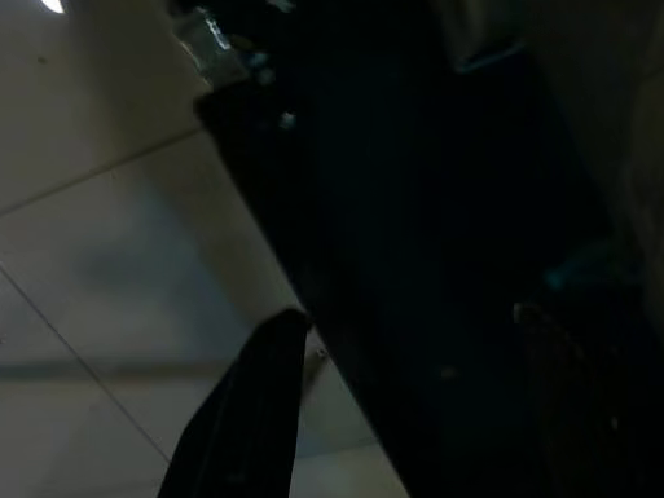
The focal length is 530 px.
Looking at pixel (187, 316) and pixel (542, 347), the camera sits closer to pixel (542, 347).
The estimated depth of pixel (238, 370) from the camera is 0.092 meters.
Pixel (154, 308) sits 0.901 meters from the camera.
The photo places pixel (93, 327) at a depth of 0.920 meters.
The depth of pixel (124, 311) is 0.903 meters.
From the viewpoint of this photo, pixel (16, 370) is 0.958 meters away.
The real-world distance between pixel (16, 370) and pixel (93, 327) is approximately 0.173 meters.
